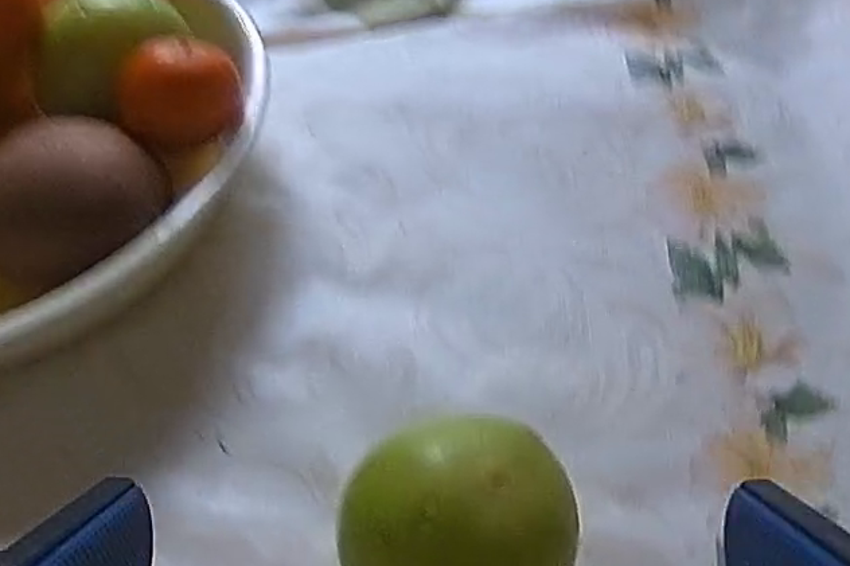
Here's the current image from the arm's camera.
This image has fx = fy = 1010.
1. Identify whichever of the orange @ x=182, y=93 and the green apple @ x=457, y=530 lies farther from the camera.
The orange.
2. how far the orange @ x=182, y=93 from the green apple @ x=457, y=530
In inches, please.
5.8 inches.
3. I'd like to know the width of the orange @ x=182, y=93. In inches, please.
1.4 inches.
